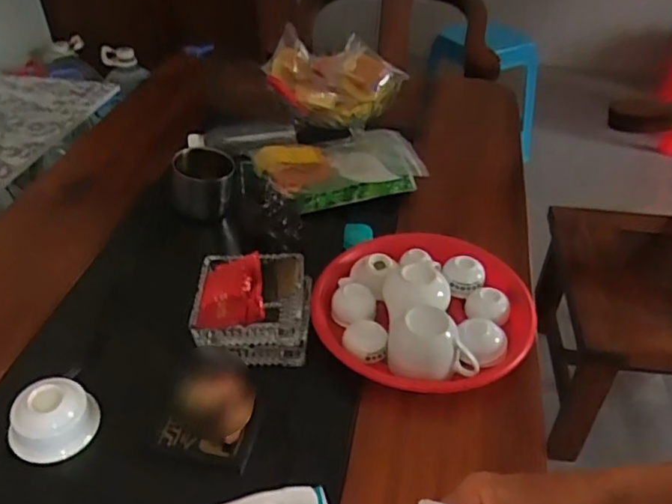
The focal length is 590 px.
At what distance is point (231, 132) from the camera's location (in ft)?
3.35

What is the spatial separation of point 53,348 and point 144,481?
19.5 centimetres

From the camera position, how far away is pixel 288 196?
2.922 feet

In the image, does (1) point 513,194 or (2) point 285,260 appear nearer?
(2) point 285,260

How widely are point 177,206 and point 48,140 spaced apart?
706 millimetres

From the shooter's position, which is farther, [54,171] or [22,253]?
[54,171]

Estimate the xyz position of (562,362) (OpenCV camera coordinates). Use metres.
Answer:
(0.514, 0.251, 1.337)

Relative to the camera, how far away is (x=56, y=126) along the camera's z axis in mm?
1432

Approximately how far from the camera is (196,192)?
841 mm

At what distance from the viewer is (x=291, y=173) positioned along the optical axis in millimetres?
951

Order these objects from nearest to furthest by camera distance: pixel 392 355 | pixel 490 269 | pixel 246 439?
pixel 246 439
pixel 392 355
pixel 490 269

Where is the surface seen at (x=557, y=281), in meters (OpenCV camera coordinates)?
(0.567, 0.075, 1.512)

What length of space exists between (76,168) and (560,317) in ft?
3.85

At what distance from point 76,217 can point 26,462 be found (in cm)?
41.5

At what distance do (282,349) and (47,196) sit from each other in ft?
1.66

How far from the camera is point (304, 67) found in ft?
3.44

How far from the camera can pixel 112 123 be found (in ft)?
3.43

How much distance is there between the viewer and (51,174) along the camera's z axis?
957 millimetres

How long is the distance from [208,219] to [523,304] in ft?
1.50

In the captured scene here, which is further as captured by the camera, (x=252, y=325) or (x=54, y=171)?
(x=54, y=171)

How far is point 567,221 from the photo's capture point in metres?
1.36

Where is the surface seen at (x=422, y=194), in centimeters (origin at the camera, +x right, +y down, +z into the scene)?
(13.3, -8.8, 90.2)

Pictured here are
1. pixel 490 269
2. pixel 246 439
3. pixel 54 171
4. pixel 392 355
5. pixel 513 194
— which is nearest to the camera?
pixel 246 439
